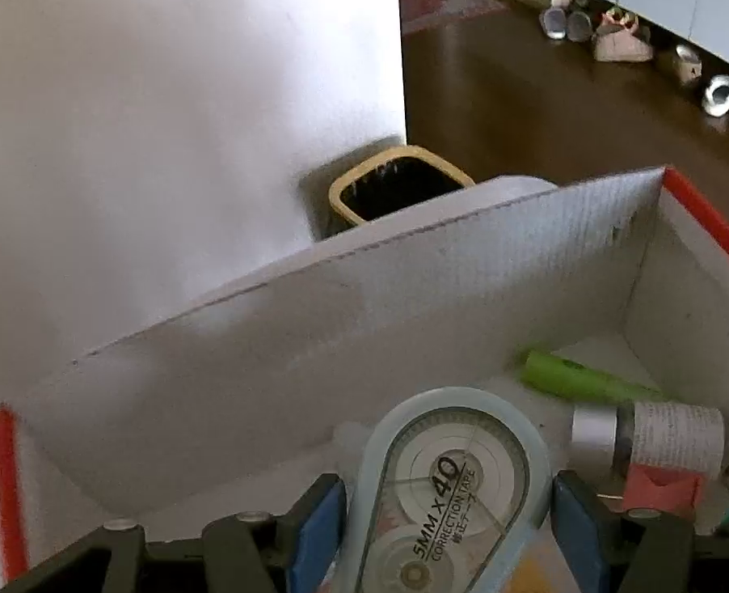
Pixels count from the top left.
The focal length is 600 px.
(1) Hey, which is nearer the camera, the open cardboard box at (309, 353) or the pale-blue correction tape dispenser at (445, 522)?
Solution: The pale-blue correction tape dispenser.
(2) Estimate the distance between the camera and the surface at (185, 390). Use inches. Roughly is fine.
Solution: 9 in.
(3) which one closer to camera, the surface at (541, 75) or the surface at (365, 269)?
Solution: The surface at (365, 269).
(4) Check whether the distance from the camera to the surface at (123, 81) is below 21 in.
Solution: No.
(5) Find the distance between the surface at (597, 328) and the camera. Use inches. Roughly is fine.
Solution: 12 in.
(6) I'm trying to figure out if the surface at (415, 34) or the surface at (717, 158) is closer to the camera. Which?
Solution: The surface at (717, 158).
